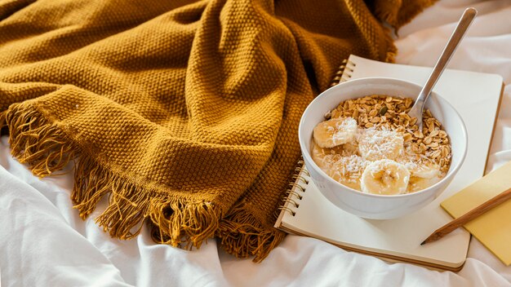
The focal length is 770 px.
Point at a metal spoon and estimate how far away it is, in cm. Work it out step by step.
Pixel: (442, 64)
Edge pixels: (413, 117), (472, 9)
Apparent size = sqrt((472 - 413)**2 + (117 - 9)**2) = 123 px
Real size ~ 10.2 cm
Distance = focal length * real size / apparent size = 770 * 10.2 / 123 = 63.9 cm
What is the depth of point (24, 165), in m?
0.687
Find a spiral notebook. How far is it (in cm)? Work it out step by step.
Pixel: (417, 222)
Edge pixels: (345, 249), (492, 74)
Apparent size = sqrt((492 - 345)**2 + (249 - 74)**2) = 229 px
Real size ~ 19.1 cm
Distance = focal length * real size / apparent size = 770 * 19.1 / 229 = 64.2 cm
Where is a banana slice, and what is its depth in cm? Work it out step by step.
Pixel: (384, 178)
Edge pixels: (361, 179), (409, 176)
Apparent size = sqrt((409 - 361)**2 + (179 - 176)**2) = 48 px
Real size ~ 3.7 cm
Distance = focal length * real size / apparent size = 770 * 3.7 / 48 = 59.4 cm
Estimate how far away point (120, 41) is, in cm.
76.4
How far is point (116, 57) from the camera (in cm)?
75.5
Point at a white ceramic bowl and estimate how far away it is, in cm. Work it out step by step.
Pixel: (375, 200)
Edge pixels: (299, 141), (464, 156)
Apparent size = sqrt((464 - 299)**2 + (156 - 141)**2) = 166 px
Real size ~ 13.3 cm
Distance = focal length * real size / apparent size = 770 * 13.3 / 166 = 61.7 cm
